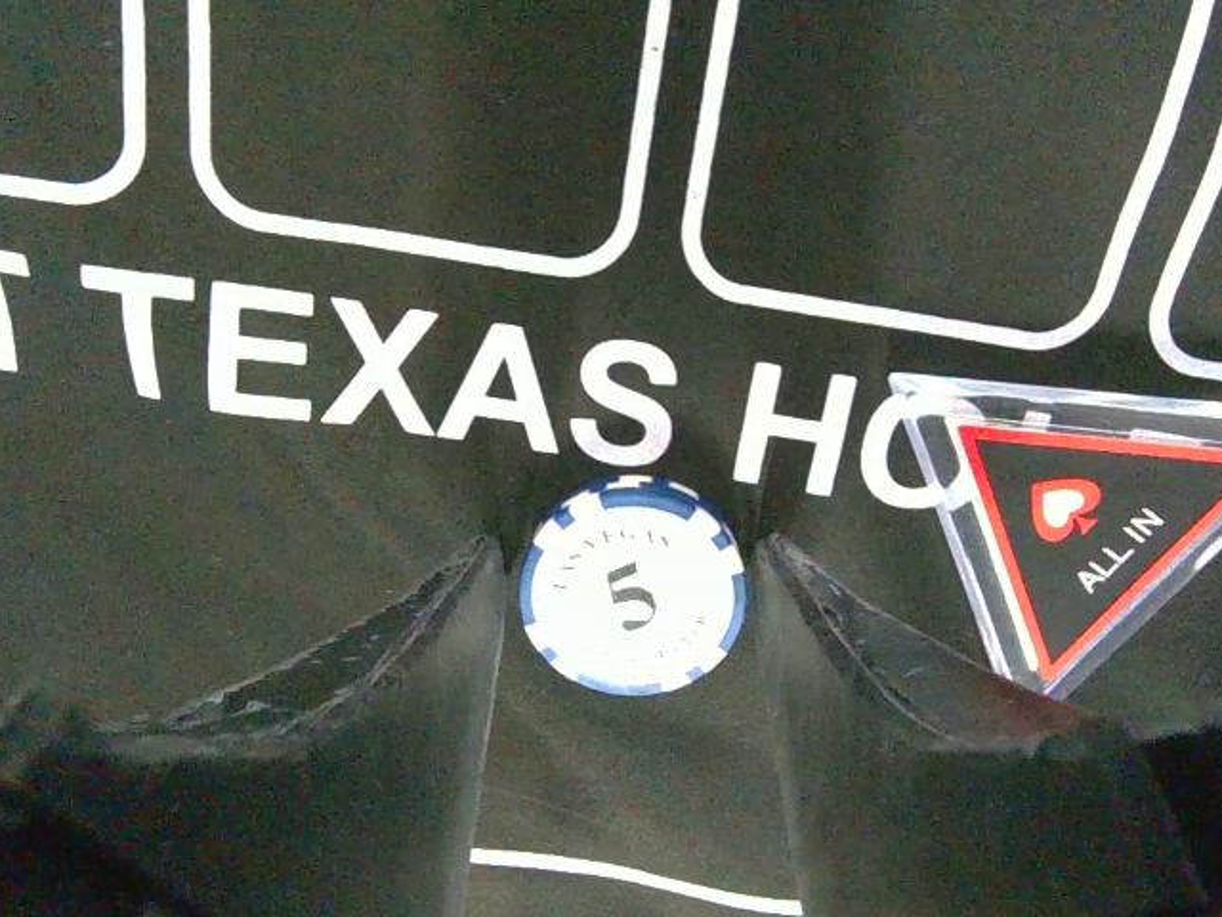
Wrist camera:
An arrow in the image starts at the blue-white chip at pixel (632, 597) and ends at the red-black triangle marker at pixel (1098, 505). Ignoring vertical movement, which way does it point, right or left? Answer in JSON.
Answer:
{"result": "right"}
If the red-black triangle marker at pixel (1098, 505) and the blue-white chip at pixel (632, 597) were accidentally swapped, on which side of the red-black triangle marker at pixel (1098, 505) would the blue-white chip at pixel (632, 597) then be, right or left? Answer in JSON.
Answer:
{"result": "right"}
